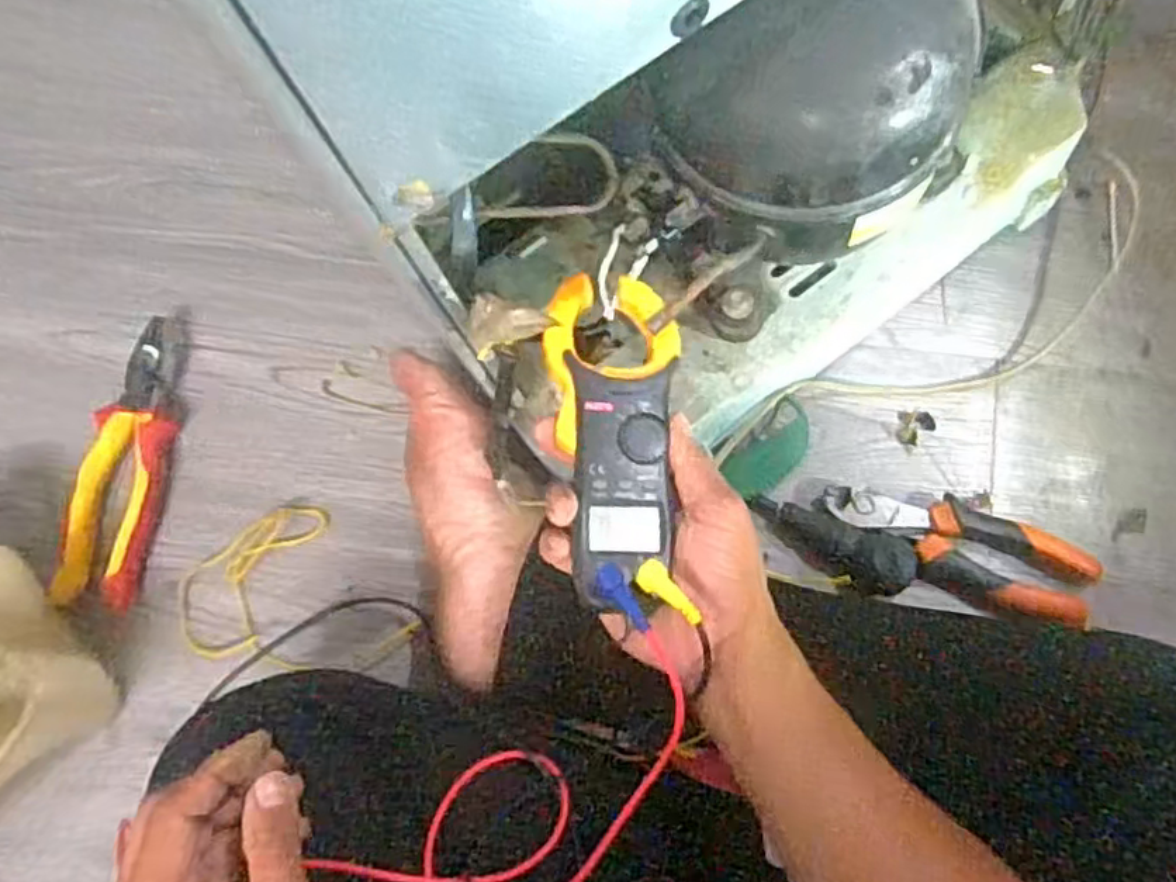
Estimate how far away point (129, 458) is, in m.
0.584
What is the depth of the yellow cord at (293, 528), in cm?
57.4
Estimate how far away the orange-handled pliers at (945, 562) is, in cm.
56.5
